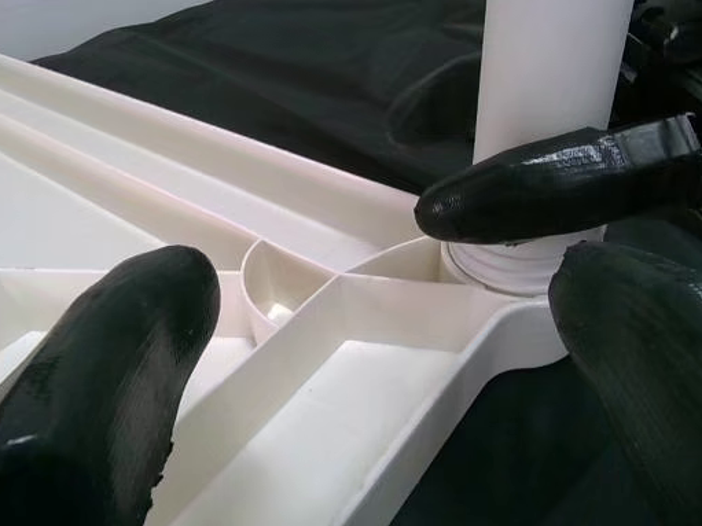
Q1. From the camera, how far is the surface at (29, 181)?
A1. about 28.7 cm

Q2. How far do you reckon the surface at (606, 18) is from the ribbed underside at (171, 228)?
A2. about 17.8 cm

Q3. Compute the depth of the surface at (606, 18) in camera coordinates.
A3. about 13.7 cm

